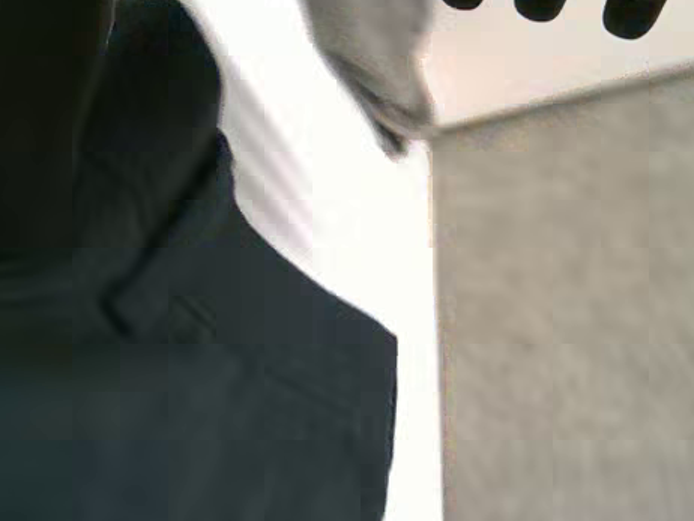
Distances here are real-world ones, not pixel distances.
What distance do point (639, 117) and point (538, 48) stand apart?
0.163 meters

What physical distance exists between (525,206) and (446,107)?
0.190m

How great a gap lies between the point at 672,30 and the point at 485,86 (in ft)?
0.802

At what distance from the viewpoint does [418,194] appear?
29.25 inches

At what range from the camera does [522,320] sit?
68.0 centimetres

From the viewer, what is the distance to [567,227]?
2.366 ft

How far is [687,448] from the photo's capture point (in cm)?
54.7

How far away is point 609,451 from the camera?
0.574 meters

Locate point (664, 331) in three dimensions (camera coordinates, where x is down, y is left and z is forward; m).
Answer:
(0.073, -0.328, 0.610)

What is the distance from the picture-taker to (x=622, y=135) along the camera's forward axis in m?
0.759

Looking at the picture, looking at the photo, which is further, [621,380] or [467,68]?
[467,68]

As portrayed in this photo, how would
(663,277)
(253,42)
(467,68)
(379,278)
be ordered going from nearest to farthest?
(253,42) → (379,278) → (663,277) → (467,68)

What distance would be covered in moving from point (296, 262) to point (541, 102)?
0.587 m

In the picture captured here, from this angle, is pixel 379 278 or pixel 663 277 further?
pixel 663 277

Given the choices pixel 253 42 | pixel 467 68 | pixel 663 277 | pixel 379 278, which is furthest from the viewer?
pixel 467 68

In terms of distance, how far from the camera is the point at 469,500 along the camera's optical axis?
1.974 feet

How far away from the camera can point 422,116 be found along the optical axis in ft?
2.067

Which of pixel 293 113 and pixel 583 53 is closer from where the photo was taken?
pixel 293 113

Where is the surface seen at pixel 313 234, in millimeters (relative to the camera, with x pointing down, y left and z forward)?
(-18, 23, 413)

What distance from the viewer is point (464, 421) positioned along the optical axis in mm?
647

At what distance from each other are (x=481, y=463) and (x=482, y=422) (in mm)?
42

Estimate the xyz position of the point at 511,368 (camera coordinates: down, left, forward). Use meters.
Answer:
(0.118, -0.181, 0.656)

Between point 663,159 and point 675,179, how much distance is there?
0.112 feet
